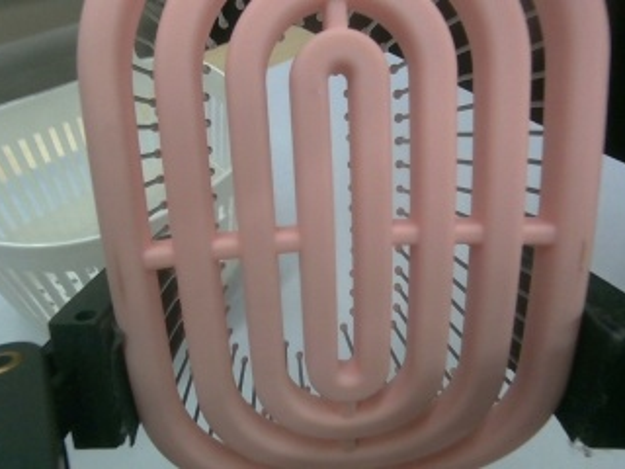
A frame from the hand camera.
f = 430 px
Input: Estimate the true distance between the spot at pixel (250, 159) and the spot at pixel (260, 104).
Output: ~0.8 centimeters
Input: Find the distance between the spot at pixel (405, 387) and the camera.
Output: ~7.2 centimeters
Input: Quick one: depth of the spot at pixel (606, 348)?
Output: ~6.5 centimeters
Input: What depth would a depth sensor at the camera report for the spot at pixel (424, 141)?
Output: ~6.3 centimeters
Input: camera to the spot at pixel (624, 169) distance pls
Output: ~41.2 centimeters
